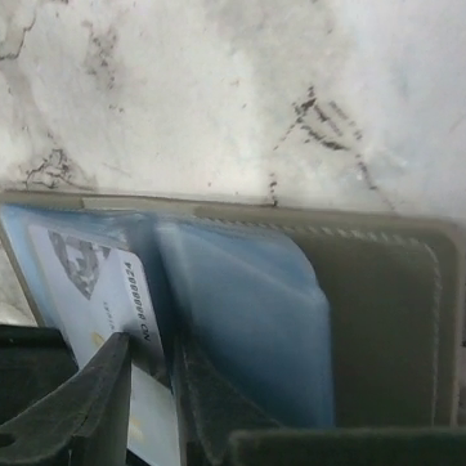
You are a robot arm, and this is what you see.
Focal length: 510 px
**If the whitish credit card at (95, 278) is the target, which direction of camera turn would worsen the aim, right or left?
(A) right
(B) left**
(A)

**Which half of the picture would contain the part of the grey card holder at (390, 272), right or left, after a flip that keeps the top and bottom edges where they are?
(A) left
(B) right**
(A)

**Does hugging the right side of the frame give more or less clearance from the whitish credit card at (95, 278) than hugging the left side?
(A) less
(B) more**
(B)

